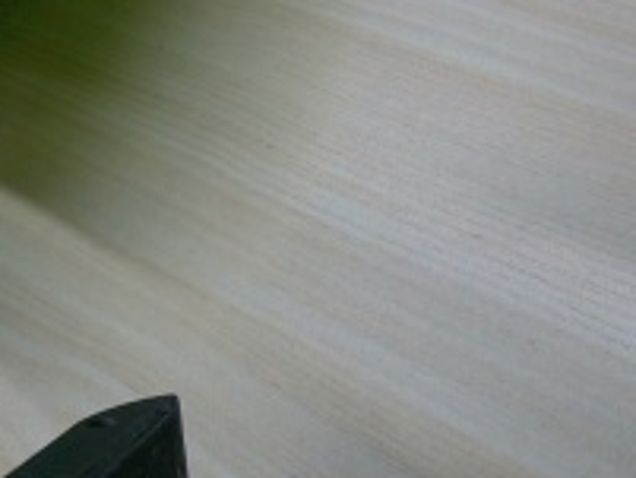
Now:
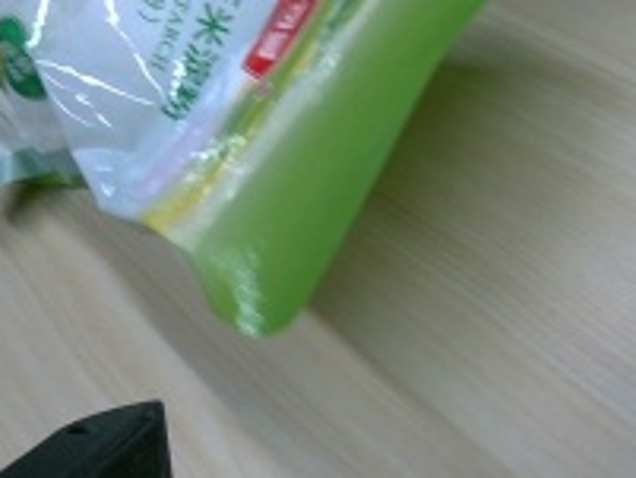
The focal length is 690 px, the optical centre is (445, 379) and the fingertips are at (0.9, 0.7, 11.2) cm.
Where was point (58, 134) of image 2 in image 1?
out of view
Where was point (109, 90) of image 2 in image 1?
out of view
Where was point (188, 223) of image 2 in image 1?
out of view
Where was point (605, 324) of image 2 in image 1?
[324, 147]
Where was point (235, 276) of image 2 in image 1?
out of view
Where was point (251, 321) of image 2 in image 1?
out of view
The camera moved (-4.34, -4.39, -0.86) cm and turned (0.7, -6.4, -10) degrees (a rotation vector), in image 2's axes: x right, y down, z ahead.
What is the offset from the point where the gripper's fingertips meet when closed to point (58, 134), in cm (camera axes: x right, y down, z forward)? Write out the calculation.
Match in image 1: out of view, so can't triangulate
Estimated depth ≈ 22.4 cm
Right of the camera = (x - centre x) × depth / focal length = (58 - 445) × 22.4 / 690 = -12.6 cm
Down from the camera = (y - centre y) × depth / focal length = (134 - 379) × 22.4 / 690 = -8.0 cm
From the fingertips = (right, down, depth) - fingertips = (-12.6, -8.0, 22.4) - (0.9, 0.7, 11.2) = (-13.5, -8.7, 11.2) cm
Between the fingers? no
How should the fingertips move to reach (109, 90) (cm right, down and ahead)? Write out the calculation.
Match in image 1: out of view, so can't triangulate
Estimated depth ≈ 19.7 cm
Right of the camera = (x - centre x) × depth / focal length = (109 - 445) × 19.7 / 690 = -9.6 cm
Down from the camera = (y - centre y) × depth / focal length = (90 - 379) × 19.7 / 690 = -8.3 cm
From the fingertips = (right, down, depth) - fingertips = (-9.6, -8.3, 19.7) - (0.9, 0.7, 11.2) = (-10.5, -9.0, 8.5) cm
Between the fingers? no
